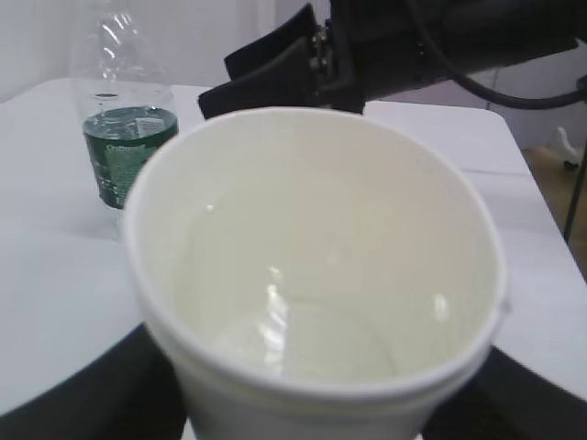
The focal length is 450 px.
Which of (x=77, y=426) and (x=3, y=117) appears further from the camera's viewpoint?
(x=3, y=117)

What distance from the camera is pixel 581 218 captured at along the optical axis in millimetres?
1760

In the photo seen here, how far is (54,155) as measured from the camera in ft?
1.458

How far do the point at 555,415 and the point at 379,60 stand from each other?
0.190m

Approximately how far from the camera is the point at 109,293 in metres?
0.286

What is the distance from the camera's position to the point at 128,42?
284mm

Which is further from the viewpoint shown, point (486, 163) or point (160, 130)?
point (486, 163)

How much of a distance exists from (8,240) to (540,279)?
372mm

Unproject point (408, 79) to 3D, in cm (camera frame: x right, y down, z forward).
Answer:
(5.9, -6.5, 23.3)

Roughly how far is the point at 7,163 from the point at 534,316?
0.454 m

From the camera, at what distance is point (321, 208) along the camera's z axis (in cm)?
12.8

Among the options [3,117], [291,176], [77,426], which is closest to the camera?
[77,426]

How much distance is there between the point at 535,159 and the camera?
85.67 inches

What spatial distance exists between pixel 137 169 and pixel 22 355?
12.3 centimetres

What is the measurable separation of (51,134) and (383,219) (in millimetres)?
468

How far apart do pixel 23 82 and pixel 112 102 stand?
415 mm

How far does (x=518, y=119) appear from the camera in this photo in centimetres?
205.7

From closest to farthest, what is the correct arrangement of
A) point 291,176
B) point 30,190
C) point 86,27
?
point 291,176 < point 86,27 < point 30,190

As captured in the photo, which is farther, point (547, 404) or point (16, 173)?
point (16, 173)

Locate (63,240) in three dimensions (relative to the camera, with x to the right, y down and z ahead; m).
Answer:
(-0.167, 0.026, 0.330)

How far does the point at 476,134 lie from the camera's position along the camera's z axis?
20.01 inches

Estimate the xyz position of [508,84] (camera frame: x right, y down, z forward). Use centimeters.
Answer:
(91.4, -51.2, 193.5)

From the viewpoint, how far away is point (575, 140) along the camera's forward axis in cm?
214.2
